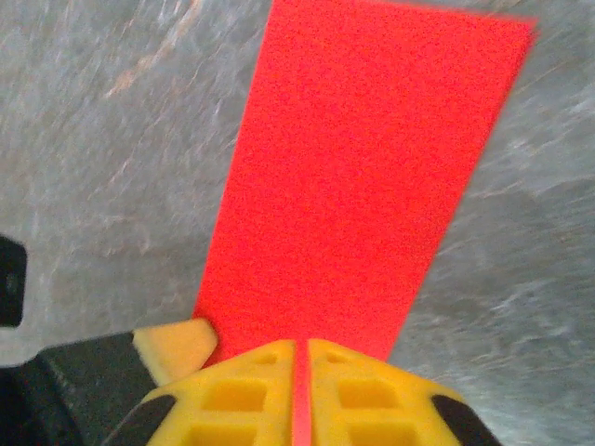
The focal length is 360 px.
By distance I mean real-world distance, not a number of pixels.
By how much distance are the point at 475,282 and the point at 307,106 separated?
9.0 cm

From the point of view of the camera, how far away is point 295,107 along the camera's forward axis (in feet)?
0.493

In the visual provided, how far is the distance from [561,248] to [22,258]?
23.4cm

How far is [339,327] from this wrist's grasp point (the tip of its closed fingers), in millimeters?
52

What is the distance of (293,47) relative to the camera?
150mm

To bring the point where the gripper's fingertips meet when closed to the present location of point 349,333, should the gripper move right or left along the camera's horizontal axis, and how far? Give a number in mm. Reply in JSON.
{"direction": "right", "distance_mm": 18}

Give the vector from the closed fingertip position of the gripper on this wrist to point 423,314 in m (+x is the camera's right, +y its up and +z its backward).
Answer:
(0.042, 0.003, -0.031)

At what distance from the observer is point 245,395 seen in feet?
0.236

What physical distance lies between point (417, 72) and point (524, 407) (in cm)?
11.1

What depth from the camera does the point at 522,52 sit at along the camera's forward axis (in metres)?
0.105

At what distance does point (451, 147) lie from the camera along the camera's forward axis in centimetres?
11.7

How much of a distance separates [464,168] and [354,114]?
0.044 meters

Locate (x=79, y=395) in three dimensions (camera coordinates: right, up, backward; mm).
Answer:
(-84, -67, -137)

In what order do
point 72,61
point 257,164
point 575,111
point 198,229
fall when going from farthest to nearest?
point 72,61, point 198,229, point 257,164, point 575,111

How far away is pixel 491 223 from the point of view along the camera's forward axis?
0.366ft

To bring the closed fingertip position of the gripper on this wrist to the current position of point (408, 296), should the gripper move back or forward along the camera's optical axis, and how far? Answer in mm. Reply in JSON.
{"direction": "forward", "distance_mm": 33}

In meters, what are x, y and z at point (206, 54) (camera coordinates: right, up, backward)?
(-0.047, 0.082, -0.178)

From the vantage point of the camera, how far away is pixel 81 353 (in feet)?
0.470

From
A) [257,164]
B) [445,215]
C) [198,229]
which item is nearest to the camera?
[445,215]

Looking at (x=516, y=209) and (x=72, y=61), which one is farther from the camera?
(x=72, y=61)

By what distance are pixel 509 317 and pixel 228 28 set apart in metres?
0.166

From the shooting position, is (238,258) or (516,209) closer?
(516,209)

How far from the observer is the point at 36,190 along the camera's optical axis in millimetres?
296

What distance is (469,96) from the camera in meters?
0.113

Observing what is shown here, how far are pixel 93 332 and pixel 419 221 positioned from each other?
23.9 cm

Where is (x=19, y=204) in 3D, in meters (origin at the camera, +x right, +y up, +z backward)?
(-0.246, 0.013, -0.315)

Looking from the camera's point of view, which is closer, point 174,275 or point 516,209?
point 516,209
